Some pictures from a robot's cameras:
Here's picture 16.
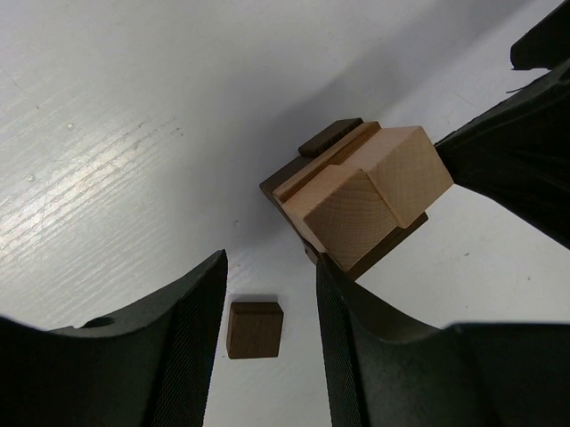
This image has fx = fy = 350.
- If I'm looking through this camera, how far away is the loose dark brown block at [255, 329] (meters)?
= 0.20
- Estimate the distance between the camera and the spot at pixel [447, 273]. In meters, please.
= 0.25
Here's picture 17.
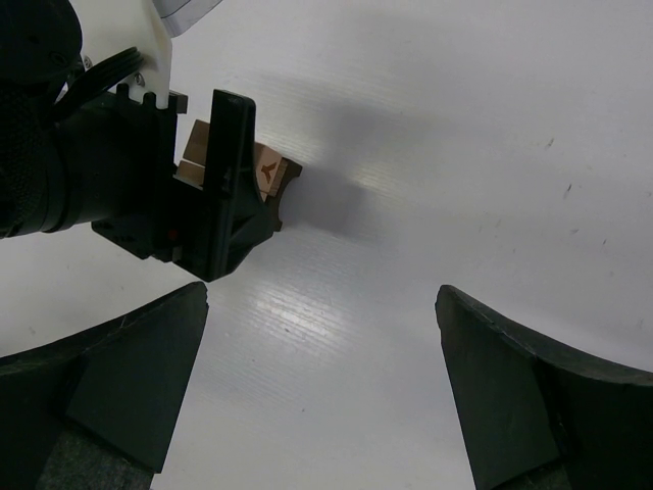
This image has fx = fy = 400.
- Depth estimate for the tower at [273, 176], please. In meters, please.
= 0.30
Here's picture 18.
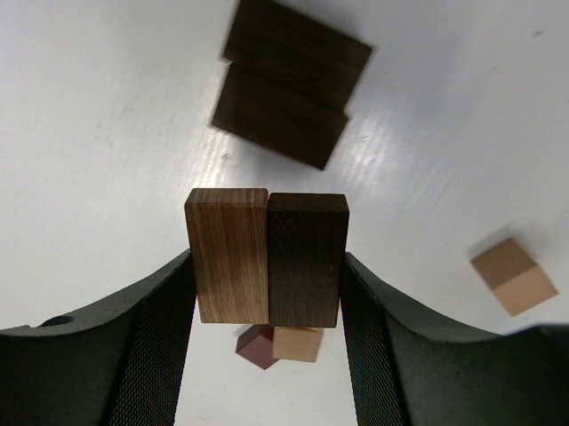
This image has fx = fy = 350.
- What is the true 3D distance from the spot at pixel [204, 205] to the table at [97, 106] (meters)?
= 0.11
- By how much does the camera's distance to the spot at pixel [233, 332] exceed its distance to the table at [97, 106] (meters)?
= 0.08
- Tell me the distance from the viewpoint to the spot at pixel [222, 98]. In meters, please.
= 0.15
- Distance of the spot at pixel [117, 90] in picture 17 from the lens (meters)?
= 0.19
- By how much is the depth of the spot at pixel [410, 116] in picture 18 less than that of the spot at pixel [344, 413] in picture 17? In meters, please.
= 0.14
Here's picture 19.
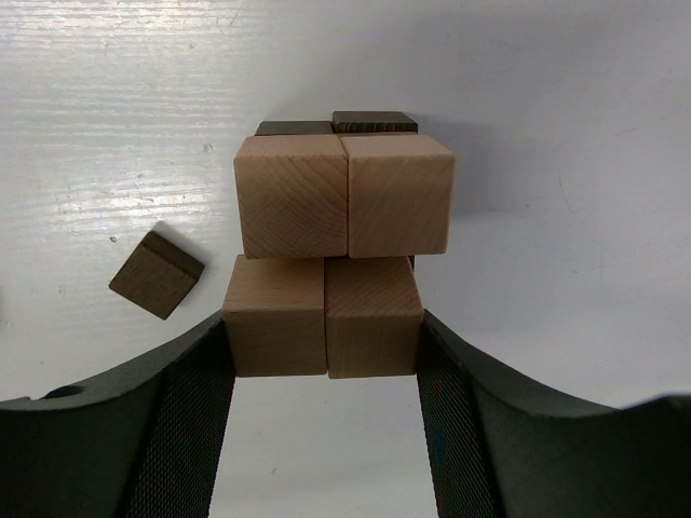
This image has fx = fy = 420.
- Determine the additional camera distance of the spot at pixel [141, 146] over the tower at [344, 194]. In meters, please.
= 0.06
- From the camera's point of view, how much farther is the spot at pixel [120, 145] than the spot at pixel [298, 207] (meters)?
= 0.06
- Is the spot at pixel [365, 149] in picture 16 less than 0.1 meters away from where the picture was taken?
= no
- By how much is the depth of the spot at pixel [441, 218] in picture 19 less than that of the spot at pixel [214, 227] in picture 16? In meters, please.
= 0.08
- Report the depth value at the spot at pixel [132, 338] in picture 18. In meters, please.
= 0.08
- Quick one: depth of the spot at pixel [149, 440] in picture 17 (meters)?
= 0.11
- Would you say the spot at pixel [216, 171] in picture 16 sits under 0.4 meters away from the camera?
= yes
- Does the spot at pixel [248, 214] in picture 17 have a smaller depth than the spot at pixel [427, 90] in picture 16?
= no
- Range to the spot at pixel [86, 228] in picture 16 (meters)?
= 0.18
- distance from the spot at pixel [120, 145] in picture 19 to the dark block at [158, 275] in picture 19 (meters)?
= 0.06
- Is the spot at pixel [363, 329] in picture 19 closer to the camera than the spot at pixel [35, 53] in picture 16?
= yes
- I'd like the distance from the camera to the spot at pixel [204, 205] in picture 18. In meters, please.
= 0.12
